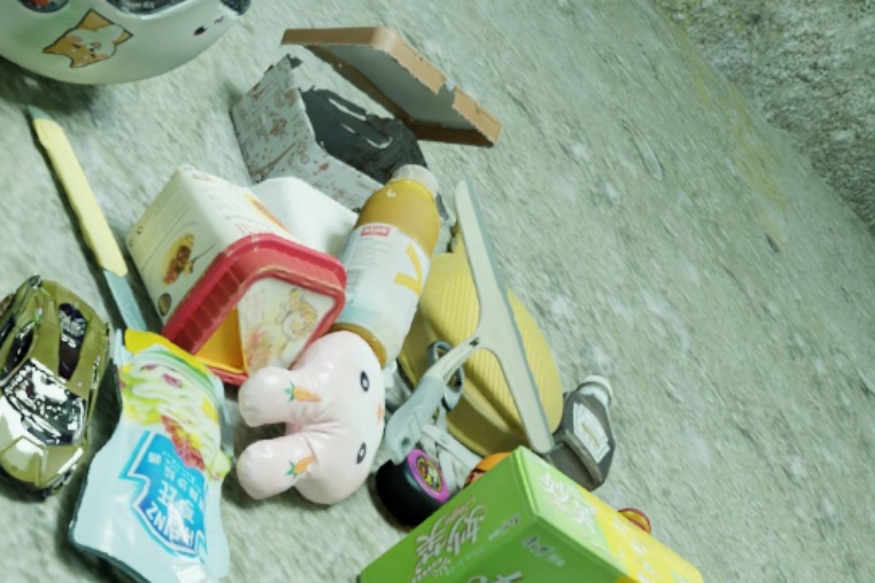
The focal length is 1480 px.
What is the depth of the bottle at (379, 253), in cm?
112.0
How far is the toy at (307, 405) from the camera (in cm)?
100.9
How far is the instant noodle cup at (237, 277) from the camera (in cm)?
101.9
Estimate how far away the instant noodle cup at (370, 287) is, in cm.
119.4
